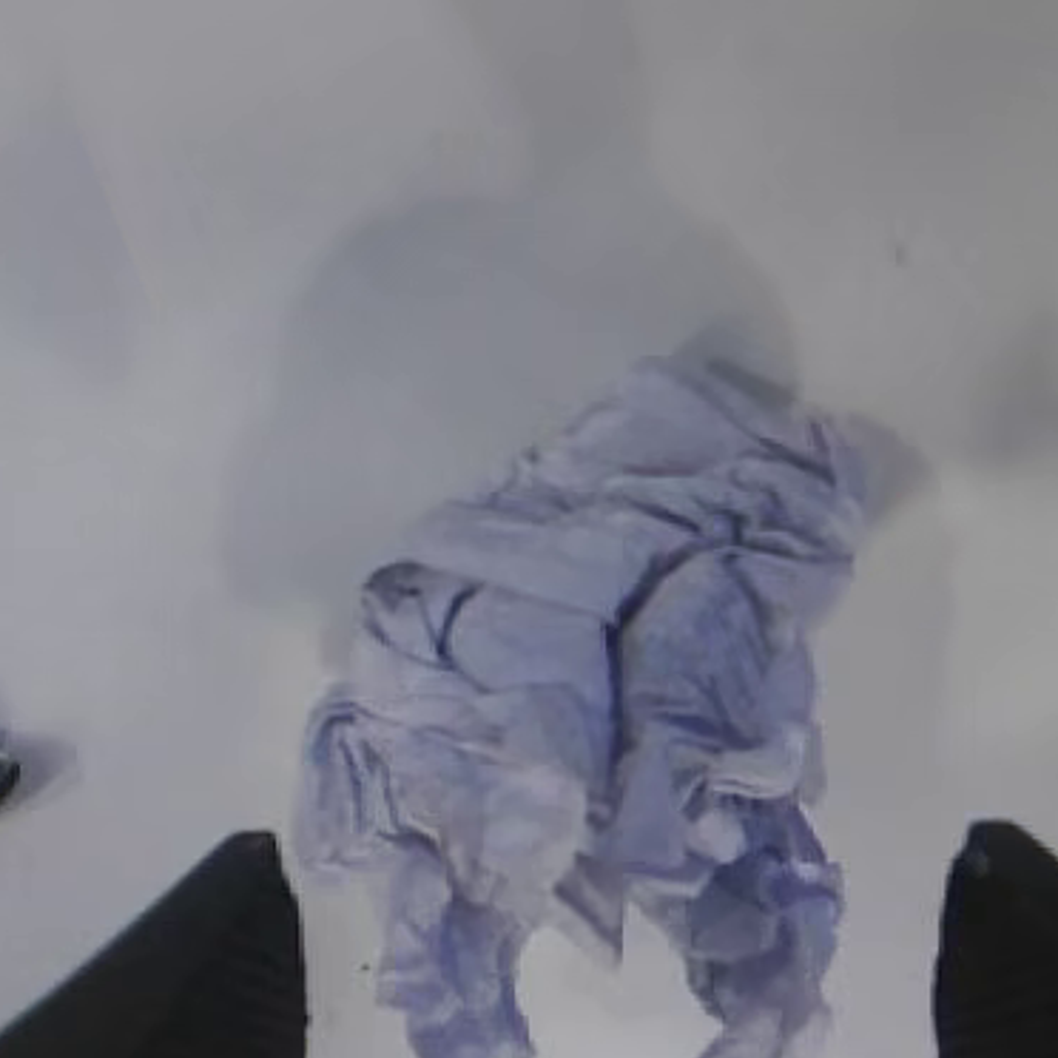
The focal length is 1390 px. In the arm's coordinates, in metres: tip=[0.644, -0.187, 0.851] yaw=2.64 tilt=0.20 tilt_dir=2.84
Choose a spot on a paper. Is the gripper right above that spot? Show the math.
Paper: at (598, 695)
Where the gripper would land: (585, 792)
Error right in the image: about 0.002 m
Error up in the image: about 0.009 m
Image right, in the arm's axes = (cos(yaw), sin(yaw)) = (cos(2.64), sin(2.64)) = (-0.877, 0.481)
Image up, in the arm's axes = (-sin(yaw), cos(yaw)) = (-0.481, -0.877)
Move = error right * image right + error up * image up = 0.002 * (-0.877, 0.481) + 0.009 * (-0.481, -0.877) = (-0.006, -0.007) m
Goal = tip + move = (0.644, -0.187) + (-0.006, -0.007) = (0.638, -0.194) m
Length of the move = sqrt((-0.006)^2 + (-0.007)^2) = 0.009 m
Lined up (within 0.02 m)? 0.009 < 0.02, so yes
